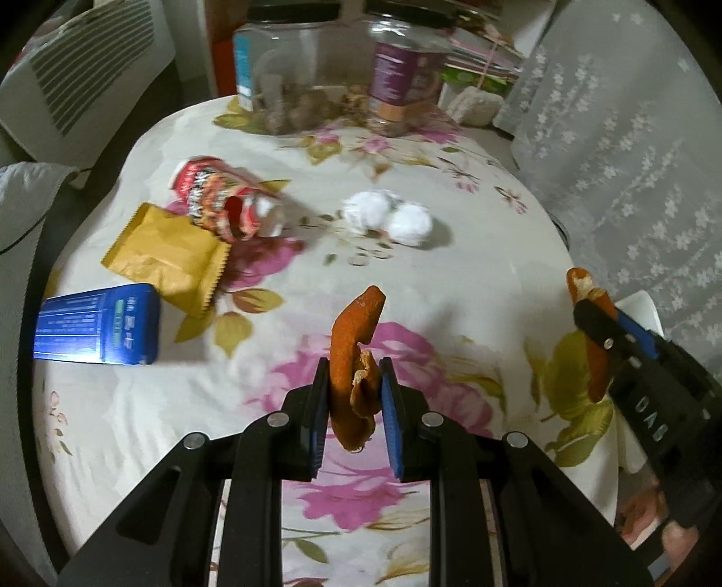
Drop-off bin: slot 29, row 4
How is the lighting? The lighting is soft and somewhat dim, with the corners darker.
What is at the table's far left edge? A shiny blue packet
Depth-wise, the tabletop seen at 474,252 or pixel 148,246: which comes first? pixel 148,246
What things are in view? Orange peels, crushed red can, yellow sachet, blue packet, white crumpled balls, two jars, grippers
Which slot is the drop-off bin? Slot 29
